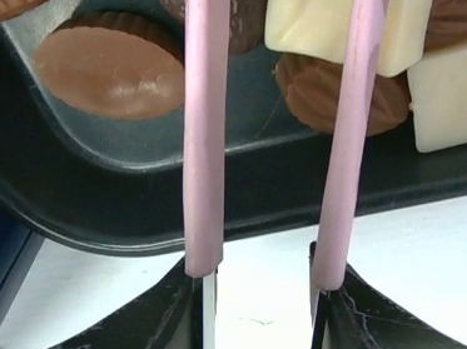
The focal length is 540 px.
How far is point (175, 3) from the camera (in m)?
0.123
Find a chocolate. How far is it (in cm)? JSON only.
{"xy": [109, 69], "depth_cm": 13.2}
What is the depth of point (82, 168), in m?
0.165
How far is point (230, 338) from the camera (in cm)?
22.2
